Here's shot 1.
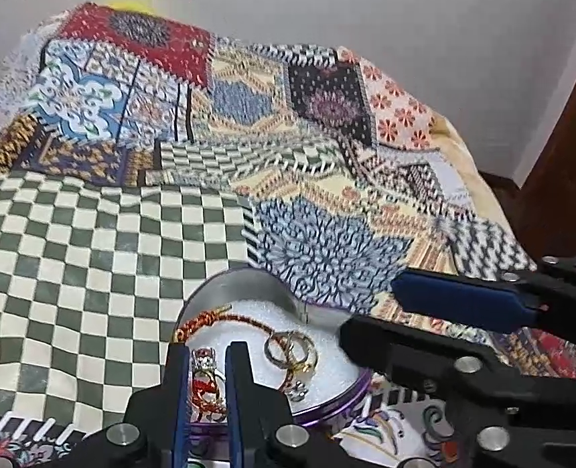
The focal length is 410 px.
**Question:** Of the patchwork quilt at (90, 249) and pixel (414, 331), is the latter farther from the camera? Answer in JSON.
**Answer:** {"answer": false}

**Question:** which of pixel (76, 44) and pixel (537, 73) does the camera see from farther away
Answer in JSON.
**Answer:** {"answer": "pixel (537, 73)"}

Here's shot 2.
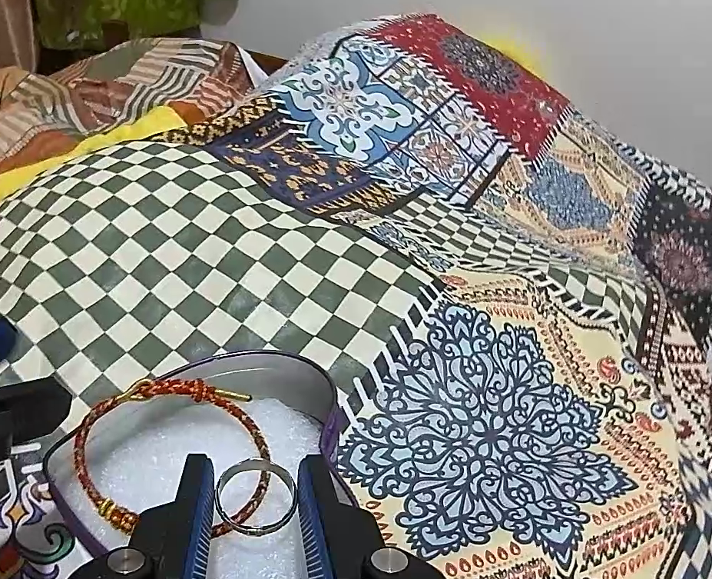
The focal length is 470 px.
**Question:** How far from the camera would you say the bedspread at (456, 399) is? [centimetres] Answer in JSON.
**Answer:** {"answer_cm": 20.6}

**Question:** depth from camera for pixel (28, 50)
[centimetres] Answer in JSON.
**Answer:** {"answer_cm": 124.6}

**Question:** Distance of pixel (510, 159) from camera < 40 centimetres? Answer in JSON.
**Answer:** {"answer": false}

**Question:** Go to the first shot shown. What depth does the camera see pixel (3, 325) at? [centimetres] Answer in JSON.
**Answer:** {"answer_cm": 16.8}

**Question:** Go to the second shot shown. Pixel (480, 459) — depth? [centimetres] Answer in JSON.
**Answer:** {"answer_cm": 19.1}

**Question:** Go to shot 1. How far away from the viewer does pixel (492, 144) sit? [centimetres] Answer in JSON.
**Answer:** {"answer_cm": 197.7}

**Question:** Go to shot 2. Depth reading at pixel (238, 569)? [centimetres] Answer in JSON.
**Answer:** {"answer_cm": 10.2}

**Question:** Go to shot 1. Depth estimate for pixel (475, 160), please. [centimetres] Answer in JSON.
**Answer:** {"answer_cm": 203.6}

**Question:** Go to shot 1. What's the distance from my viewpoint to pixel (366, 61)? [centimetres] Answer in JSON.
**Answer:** {"answer_cm": 76.3}

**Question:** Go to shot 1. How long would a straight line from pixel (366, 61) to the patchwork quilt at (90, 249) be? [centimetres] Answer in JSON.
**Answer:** {"answer_cm": 69.6}

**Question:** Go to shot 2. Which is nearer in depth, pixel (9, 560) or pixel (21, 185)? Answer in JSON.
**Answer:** {"answer": "pixel (9, 560)"}

